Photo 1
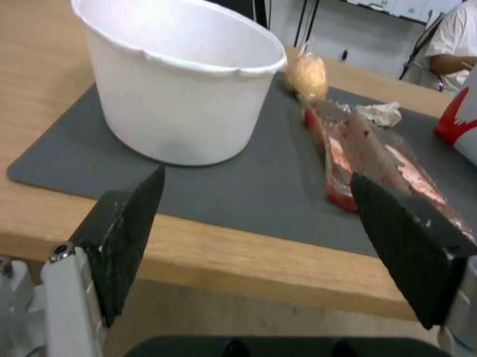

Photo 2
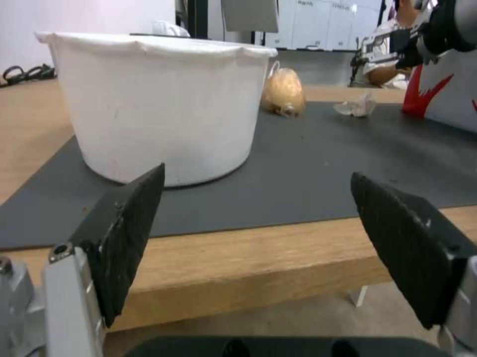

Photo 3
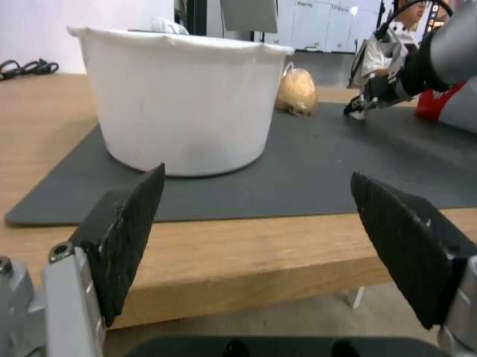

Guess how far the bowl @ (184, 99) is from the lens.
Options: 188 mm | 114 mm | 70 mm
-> 188 mm
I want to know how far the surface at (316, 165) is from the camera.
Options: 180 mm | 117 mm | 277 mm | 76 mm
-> 277 mm
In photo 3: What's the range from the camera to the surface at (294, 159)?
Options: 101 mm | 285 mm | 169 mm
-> 285 mm
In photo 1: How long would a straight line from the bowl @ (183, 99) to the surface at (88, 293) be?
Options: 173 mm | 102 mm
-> 173 mm
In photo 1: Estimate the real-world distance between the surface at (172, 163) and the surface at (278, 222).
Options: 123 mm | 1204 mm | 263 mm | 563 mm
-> 123 mm
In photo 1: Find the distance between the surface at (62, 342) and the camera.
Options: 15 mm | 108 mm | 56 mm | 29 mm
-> 56 mm
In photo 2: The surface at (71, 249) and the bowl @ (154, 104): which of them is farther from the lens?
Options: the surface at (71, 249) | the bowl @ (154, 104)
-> the bowl @ (154, 104)
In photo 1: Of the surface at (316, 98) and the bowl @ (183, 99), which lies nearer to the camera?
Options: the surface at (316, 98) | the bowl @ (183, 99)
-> the bowl @ (183, 99)
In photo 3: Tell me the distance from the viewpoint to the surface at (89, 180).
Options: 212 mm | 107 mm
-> 212 mm
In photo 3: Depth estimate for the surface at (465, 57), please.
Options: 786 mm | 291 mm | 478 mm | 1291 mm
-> 291 mm
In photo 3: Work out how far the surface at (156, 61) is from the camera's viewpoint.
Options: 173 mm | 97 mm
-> 173 mm
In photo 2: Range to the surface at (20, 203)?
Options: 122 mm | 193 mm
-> 193 mm
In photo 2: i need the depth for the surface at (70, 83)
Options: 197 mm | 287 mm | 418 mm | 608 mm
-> 197 mm
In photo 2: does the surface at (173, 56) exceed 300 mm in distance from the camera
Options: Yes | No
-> No
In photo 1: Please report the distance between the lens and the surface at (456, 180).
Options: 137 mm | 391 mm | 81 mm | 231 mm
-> 391 mm
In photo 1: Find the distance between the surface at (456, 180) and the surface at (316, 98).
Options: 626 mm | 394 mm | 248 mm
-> 248 mm
